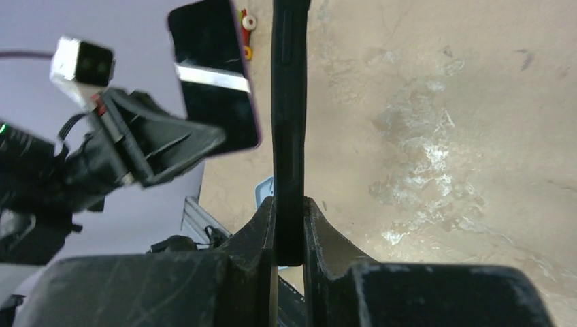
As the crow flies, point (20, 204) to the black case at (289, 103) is 332 millimeters.
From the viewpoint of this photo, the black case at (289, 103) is 107 millimeters away.
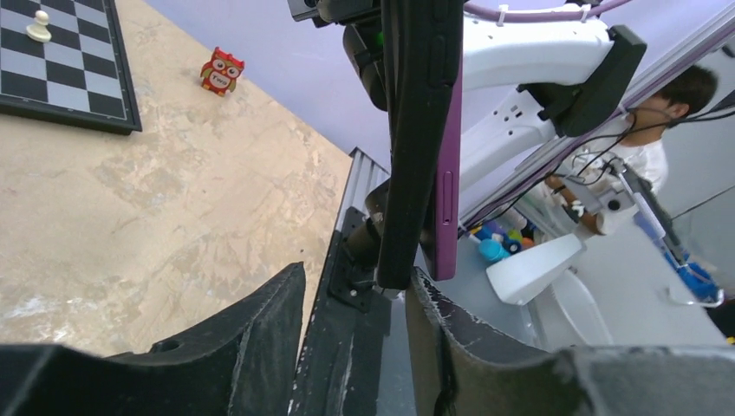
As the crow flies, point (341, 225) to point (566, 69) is 391 millimeters.
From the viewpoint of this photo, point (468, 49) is 296 millimeters away.
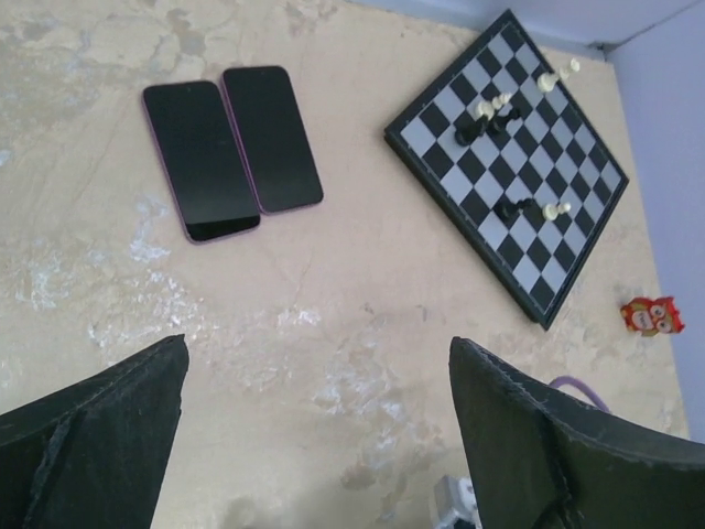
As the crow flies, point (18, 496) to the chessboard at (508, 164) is 606 millimeters.
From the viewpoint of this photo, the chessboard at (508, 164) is 599 millimeters away.
